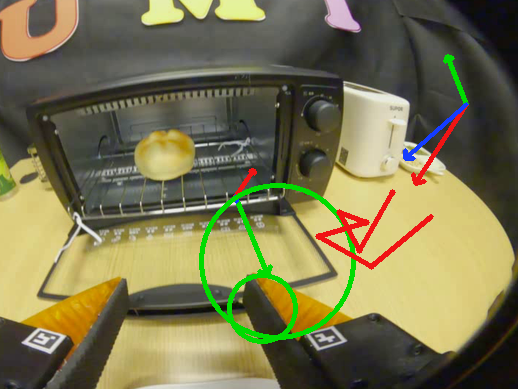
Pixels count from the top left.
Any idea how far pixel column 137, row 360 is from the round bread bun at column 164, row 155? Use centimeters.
~22.3 cm.
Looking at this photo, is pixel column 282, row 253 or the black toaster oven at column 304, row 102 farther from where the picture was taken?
Pixel column 282, row 253.
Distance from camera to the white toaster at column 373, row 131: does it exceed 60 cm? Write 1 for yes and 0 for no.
0
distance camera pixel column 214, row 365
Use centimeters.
~14.1 cm.
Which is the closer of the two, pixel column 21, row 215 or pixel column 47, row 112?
Pixel column 47, row 112.
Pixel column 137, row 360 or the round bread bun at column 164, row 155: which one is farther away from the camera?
The round bread bun at column 164, row 155.
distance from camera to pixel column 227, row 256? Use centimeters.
~24.6 cm.
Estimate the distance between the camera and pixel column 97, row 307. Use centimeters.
~8.8 cm.
